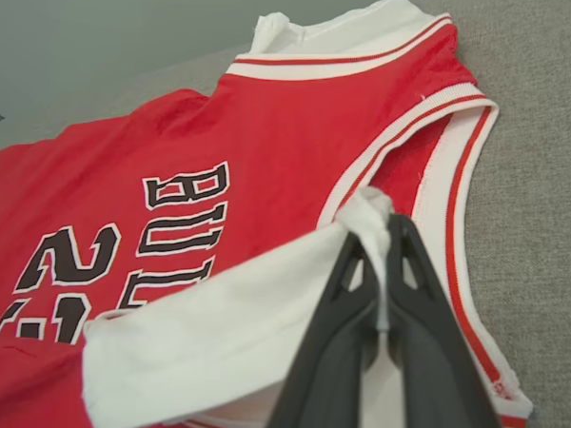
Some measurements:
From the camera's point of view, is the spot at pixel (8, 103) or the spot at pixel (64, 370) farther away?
the spot at pixel (8, 103)
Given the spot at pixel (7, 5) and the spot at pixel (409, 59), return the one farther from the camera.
the spot at pixel (7, 5)
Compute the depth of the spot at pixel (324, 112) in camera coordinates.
approx. 9.6 in
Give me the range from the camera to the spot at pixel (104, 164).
approx. 12.5 in
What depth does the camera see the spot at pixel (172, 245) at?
approx. 9.7 in
